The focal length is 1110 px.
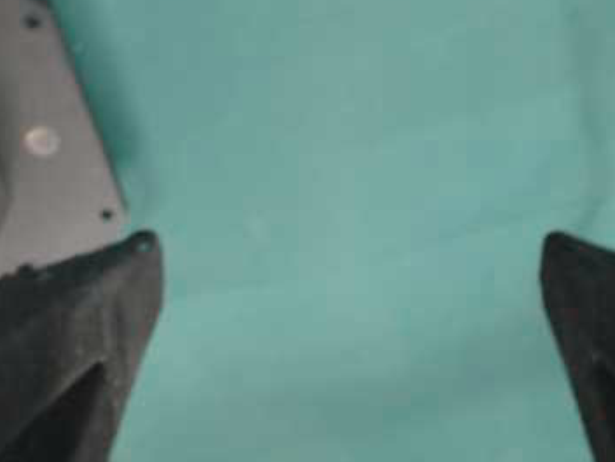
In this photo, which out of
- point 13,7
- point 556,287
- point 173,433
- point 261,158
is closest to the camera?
point 556,287

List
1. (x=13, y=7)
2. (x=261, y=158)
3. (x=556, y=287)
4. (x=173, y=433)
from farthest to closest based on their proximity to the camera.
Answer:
(x=173, y=433)
(x=261, y=158)
(x=13, y=7)
(x=556, y=287)

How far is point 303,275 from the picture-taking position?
0.473 metres

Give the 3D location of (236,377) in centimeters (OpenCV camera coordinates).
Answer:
(-3.1, 6.5, 49.8)

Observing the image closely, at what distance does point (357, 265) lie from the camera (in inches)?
18.55

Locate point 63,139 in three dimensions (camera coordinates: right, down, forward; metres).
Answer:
(-0.092, -0.035, 0.421)

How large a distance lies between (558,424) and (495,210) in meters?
0.122

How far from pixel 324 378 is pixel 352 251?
2.66 inches

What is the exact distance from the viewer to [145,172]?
445 mm

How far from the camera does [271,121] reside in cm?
43.6

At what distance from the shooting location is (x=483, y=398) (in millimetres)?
510

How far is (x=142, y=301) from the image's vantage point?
15.9 cm

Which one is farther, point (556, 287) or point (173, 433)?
point (173, 433)

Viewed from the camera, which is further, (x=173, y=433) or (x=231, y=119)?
(x=173, y=433)

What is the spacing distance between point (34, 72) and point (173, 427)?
0.184 m

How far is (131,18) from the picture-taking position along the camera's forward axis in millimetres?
413

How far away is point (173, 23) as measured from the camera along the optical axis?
1.362 feet

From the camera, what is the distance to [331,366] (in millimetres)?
497

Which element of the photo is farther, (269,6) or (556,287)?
(269,6)

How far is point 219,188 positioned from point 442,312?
11.4 centimetres

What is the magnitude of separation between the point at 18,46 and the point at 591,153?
228 mm

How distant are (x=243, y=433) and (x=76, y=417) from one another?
38.0cm

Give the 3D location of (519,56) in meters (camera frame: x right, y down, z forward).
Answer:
(0.082, -0.067, 0.428)
